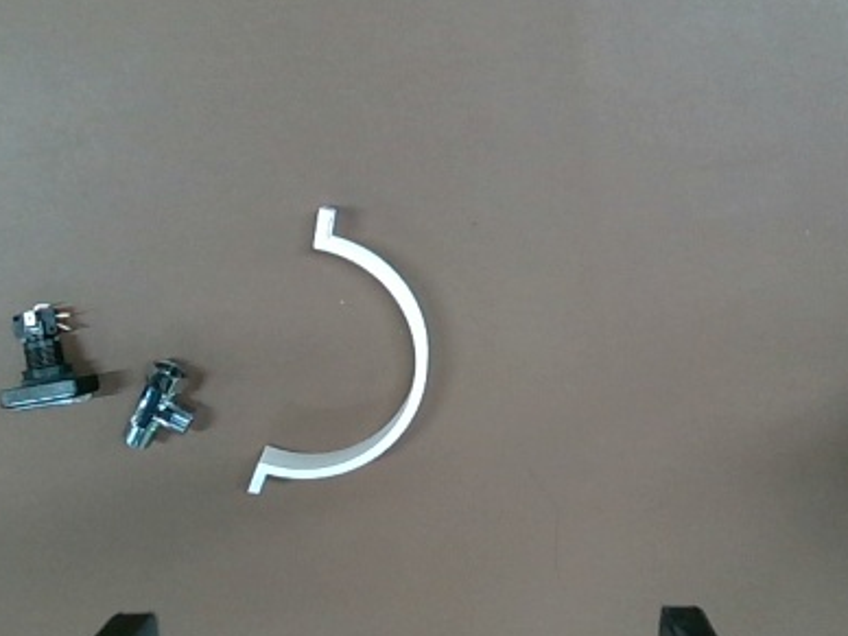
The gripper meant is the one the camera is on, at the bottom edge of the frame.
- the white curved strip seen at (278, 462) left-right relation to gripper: left
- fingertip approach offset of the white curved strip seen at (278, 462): 0.39 m
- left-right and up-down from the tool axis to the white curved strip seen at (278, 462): 0.12 m to the left, 0.07 m down
